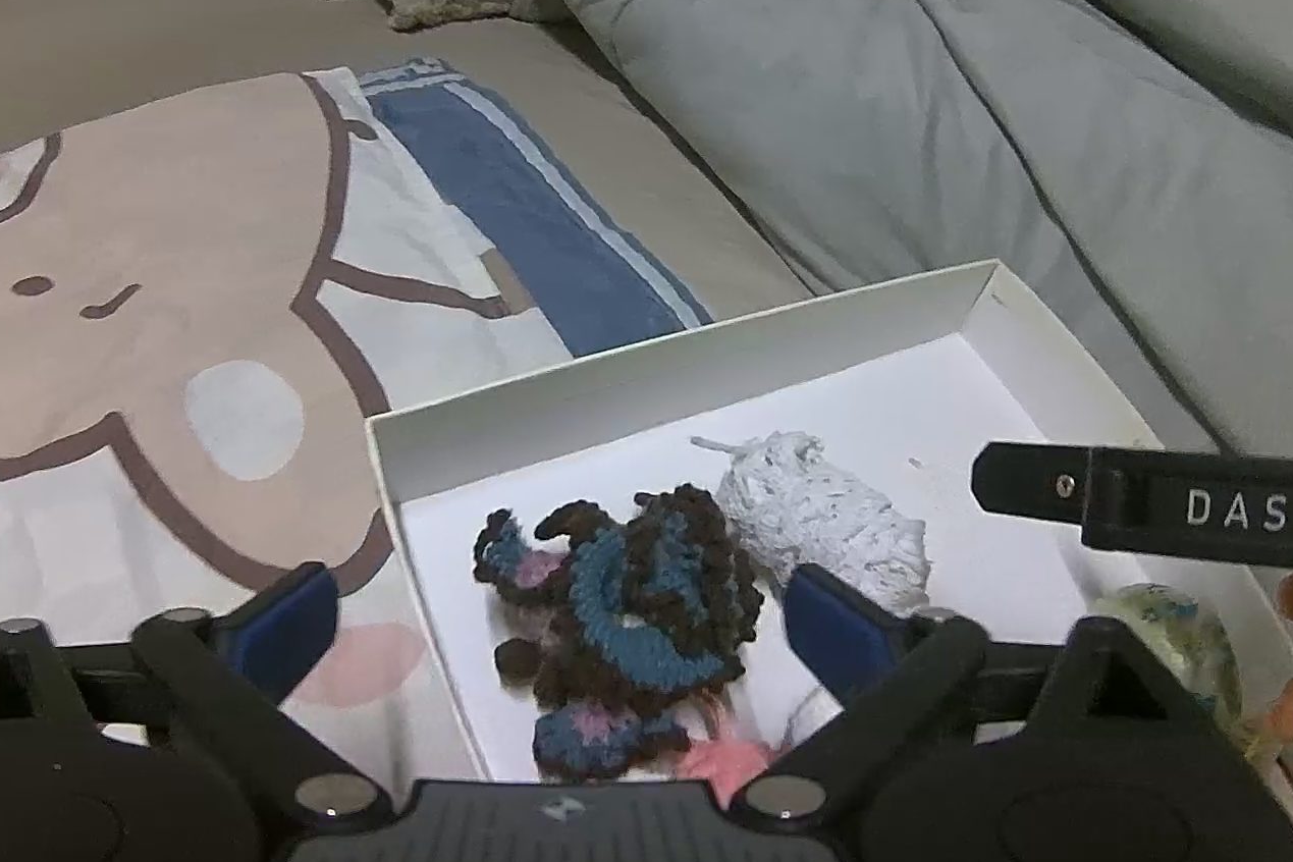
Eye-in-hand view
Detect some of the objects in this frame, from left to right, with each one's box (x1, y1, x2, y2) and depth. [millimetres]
- brown blue crocheted toy: [474, 486, 762, 778], 203 mm
- pink yarn ball: [676, 737, 772, 809], 174 mm
- white yarn ball: [693, 432, 929, 615], 240 mm

